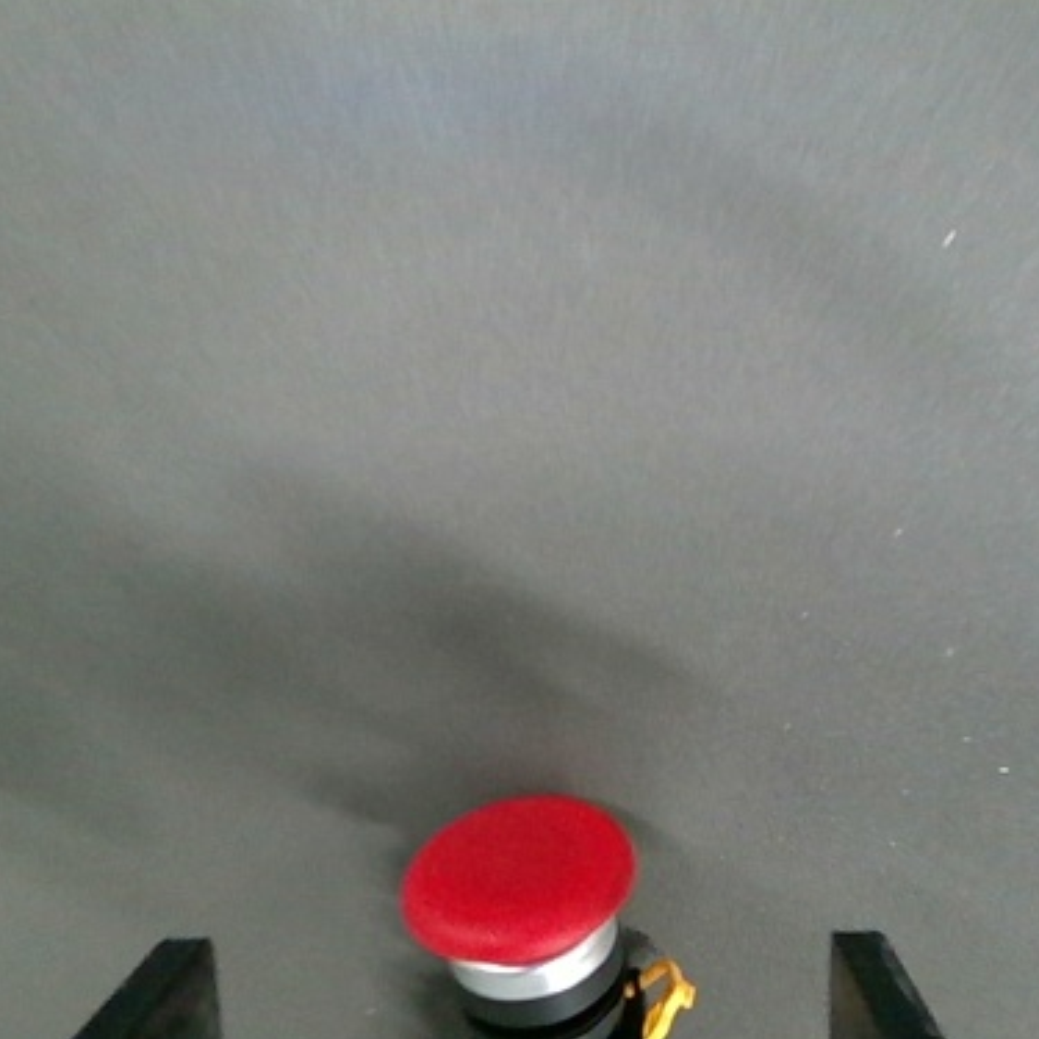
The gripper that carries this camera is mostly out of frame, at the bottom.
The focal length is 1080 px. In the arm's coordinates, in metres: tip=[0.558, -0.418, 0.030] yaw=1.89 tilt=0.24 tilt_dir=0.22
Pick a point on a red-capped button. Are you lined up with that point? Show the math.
Red-capped button: pixel (536, 990)
Spot straight below the gripper: (531, 987)
Error right in the picture ≈ 0.001 m
Error up in the picture ≈ -0.001 m
Picture right, in the arm's axes = (cos(yaw), sin(yaw)) = (cos(1.89), sin(1.89)) = (-0.314, 0.949)
Picture up, in the arm's axes = (-sin(yaw), cos(yaw)) = (-0.949, -0.314)
Move = error right × picture right + error up × picture up = 0.001 × (-0.314, 0.949) + (-0.001) × (-0.949, -0.314) = (0.001, 0.001) m
Goal = tip + move = (0.558, -0.418) + (0.001, 0.001) = (0.559, -0.417) m
Distance to move = √(0.001² + 0.001²) = 0.001 m
Lined up (within 0.02 m)? 0.001 < 0.02, so yes
